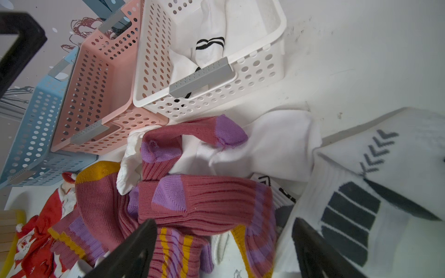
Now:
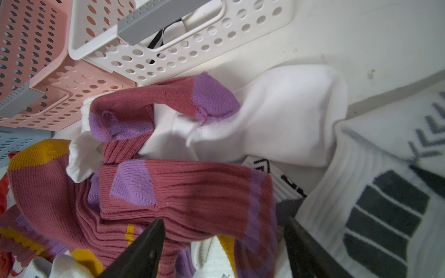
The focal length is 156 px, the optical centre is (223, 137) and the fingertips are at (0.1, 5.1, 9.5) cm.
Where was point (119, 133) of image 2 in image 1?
[159, 156]
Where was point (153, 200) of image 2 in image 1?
[184, 206]
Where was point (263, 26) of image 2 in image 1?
[263, 82]
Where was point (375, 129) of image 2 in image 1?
[338, 153]
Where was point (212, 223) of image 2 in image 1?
[229, 217]
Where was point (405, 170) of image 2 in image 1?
[361, 182]
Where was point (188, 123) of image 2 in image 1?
[209, 149]
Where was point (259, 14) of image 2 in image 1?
[259, 76]
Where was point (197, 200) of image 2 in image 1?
[218, 203]
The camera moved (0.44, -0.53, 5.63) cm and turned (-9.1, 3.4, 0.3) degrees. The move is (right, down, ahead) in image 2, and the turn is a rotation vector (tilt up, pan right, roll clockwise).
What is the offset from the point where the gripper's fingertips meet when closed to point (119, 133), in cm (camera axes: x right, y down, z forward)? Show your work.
Same point in image 1: (159, 156)
Lens distortion: small
Corrected for the turn = (159, 156) rotated by (9.1, -3.4, -0.3) degrees = (148, 132)
Parallax in x = 148 - 119 = 29 px
Pixels from centre = 148 - 223 = -75 px
Depth = (focal length · move right - pixels from centre · move ahead) / parallax = (156 · 0.44 - (-75) · 5.63) / 29 = (68.64 - (-422.25)) / 29 = 490.89 / 29 = 16.9 cm
Right of the camera = (x - centre x) · depth / focal length = (119 - 223) · 16.9 / 156 = -11.3 cm
Down from the camera = (y - centre y) · depth / focal length = (133 - 137) · 16.9 / 156 = -0.4 cm
From the fingertips = (right, down, depth) - fingertips = (-11.3, -0.4, 16.9) - (0.1, 5.1, 9.5) = (-11.4, -5.5, 7.4) cm
Between the fingers? no
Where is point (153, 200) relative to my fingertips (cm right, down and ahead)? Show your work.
Same point in image 1: (184, 206)
Lens distortion: small
Corrected for the turn = (184, 206) rotated by (9.1, -3.4, -0.3) degrees = (177, 179)
Parallax in x = 177 - 153 = 24 px
Pixels from centre = 177 - 223 = -46 px
Depth = (focal length · move right - pixels from centre · move ahead) / parallax = (156 · 0.44 - (-46) · 5.63) / 24 = (68.64 - (-258.98)) / 24 = 327.62 / 24 = 13.7 cm
Right of the camera ≈ -6.1 cm
Down from the camera ≈ 5.2 cm
From the fingertips = (right, down, depth) - fingertips = (-6.1, 5.2, 13.7) - (0.1, 5.1, 9.5) = (-6.2, 0.1, 4.2) cm
Between the fingers? no
